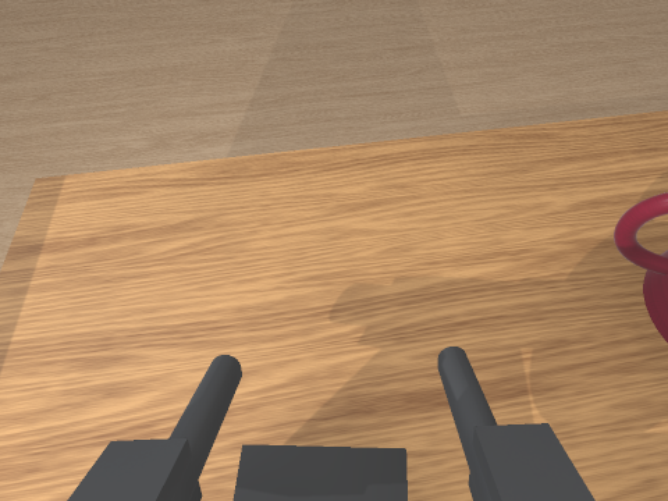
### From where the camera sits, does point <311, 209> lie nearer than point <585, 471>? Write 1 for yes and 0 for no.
0

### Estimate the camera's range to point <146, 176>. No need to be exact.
0.28 meters

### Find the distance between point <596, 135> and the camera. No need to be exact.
0.26 meters

